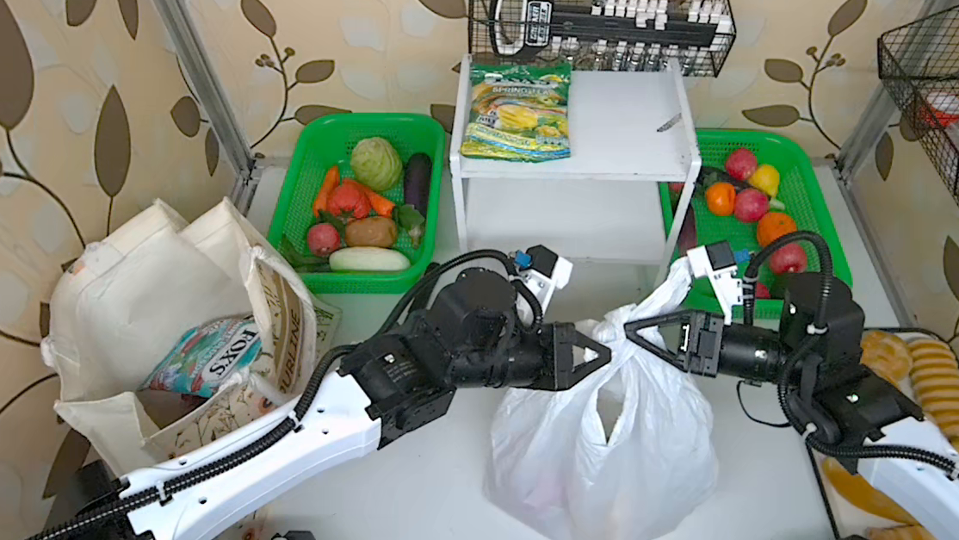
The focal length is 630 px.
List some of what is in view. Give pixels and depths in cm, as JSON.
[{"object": "white radish", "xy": [348, 259], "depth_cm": 103.4}, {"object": "dark purple eggplant", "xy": [417, 190], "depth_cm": 112.3}, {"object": "yellow green snack bag", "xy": [518, 113], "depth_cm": 78.4}, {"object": "red tomato", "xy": [349, 196], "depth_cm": 108.5}, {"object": "green cabbage", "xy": [376, 163], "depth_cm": 110.4}, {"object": "small orange persimmon", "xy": [720, 196], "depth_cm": 110.4}]
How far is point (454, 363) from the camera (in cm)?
55.2
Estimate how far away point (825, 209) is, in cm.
103.2
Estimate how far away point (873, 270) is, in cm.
106.9
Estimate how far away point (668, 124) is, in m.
0.808
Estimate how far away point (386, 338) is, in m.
0.580
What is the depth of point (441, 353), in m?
0.555
